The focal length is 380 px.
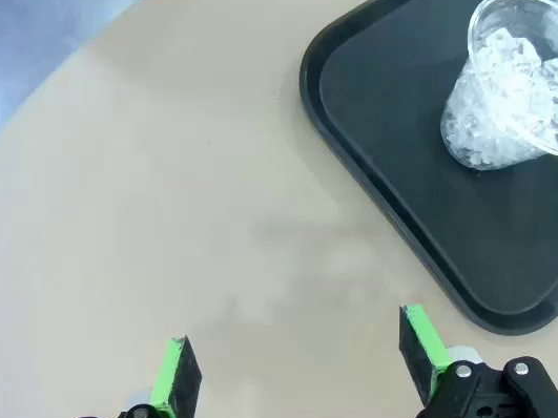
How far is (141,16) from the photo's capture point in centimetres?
29.5

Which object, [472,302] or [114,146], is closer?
[472,302]

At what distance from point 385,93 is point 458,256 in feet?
0.413

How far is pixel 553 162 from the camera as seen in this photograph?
23.7 centimetres

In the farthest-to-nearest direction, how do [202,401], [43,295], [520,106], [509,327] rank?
[43,295] > [202,401] > [509,327] > [520,106]

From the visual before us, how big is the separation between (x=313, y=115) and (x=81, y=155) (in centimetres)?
18.9

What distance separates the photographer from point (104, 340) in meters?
0.259

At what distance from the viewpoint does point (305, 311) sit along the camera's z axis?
0.809 feet

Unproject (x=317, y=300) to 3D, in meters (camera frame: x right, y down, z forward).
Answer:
(0.026, 0.061, 0.247)

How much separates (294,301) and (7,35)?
192.2cm

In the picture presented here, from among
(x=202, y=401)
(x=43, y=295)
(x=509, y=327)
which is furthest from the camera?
(x=43, y=295)

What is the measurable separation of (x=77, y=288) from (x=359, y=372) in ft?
0.727

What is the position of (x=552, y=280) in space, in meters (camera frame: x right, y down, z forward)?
(0.200, 0.052, 0.225)

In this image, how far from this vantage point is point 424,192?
24.6 centimetres

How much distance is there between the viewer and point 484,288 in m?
0.232

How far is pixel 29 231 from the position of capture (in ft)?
0.918

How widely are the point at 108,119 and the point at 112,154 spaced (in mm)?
32

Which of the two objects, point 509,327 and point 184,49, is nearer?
point 509,327

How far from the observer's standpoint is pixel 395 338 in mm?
238

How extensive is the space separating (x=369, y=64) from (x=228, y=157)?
12.4 centimetres

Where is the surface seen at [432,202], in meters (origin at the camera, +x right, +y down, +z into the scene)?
(0.104, -0.005, 0.245)

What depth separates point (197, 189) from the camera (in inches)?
10.49

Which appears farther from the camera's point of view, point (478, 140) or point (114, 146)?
point (114, 146)
